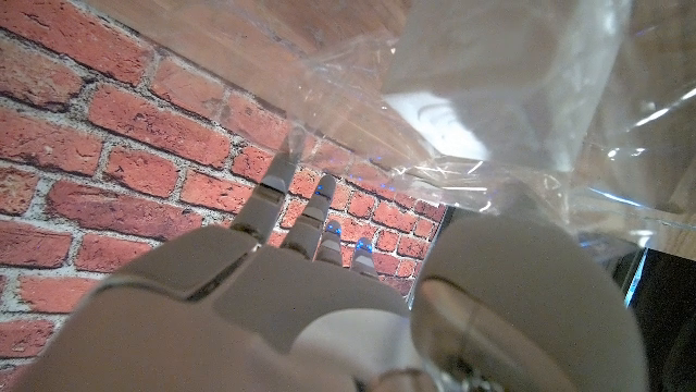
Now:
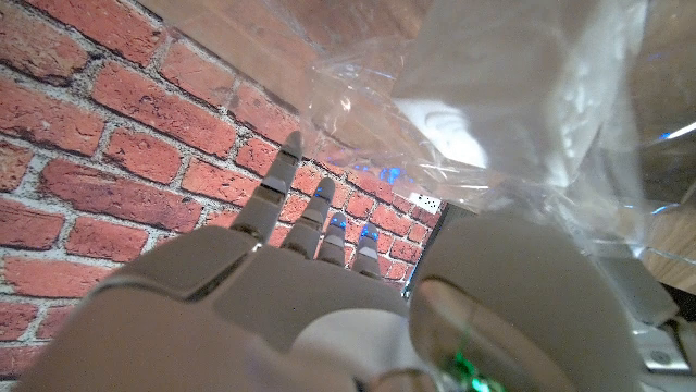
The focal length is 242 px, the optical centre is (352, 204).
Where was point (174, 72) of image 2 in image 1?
[165, 88]
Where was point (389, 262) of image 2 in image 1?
[397, 260]
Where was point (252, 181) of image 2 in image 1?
[250, 189]
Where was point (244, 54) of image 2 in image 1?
[226, 64]
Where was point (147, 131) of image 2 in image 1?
[143, 147]
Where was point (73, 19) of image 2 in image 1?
[65, 47]
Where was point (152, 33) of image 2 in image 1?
[141, 53]
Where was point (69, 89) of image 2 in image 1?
[67, 114]
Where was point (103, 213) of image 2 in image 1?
[108, 230]
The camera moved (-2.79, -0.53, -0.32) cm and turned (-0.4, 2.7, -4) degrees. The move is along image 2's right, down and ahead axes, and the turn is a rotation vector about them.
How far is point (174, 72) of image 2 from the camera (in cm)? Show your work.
In image 1: (165, 88)
Lens distortion: small, but non-square pixels can throw off triangulation
Depth: about 36.0 cm
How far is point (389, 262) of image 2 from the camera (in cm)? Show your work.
In image 1: (397, 260)
Lens distortion: small
With the camera's turn undone = (397, 260) rotated by (0.4, -2.7, 4) degrees = (381, 260)
Parallax in x = 381 - 389 = -8 px, too small to triangulate
Depth: about 81.8 cm
